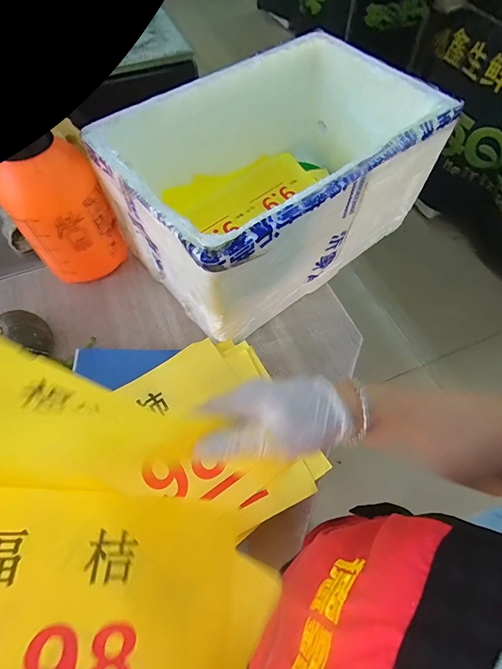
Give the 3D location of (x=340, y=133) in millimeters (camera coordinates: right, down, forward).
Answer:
(171, -382, 679)

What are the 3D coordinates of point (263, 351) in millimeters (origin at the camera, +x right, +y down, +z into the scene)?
(21, 27, 575)

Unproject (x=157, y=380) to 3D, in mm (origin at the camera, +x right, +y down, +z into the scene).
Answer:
(-130, 65, 496)

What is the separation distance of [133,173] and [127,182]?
0.013 m

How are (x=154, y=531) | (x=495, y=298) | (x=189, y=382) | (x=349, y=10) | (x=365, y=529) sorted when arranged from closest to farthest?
(x=365, y=529)
(x=154, y=531)
(x=189, y=382)
(x=495, y=298)
(x=349, y=10)

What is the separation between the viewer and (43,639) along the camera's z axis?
0.270 metres

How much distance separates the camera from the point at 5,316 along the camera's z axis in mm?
524

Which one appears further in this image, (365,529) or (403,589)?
(365,529)

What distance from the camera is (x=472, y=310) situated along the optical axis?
1622mm

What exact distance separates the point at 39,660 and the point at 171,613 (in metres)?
0.098

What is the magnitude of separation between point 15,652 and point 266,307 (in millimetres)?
435

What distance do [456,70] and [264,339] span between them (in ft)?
5.325

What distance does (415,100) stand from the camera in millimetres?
535

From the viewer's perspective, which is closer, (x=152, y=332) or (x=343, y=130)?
(x=152, y=332)

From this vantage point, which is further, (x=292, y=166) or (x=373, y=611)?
(x=292, y=166)

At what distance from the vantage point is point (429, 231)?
168.9 cm

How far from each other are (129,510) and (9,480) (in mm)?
100

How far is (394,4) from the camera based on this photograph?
6.767 feet

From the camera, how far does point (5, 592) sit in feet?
0.863

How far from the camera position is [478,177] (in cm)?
152.2

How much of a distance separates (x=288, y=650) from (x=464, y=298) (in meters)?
1.714

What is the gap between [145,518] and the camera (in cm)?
31.9

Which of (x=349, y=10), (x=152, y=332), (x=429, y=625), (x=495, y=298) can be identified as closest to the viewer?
(x=429, y=625)
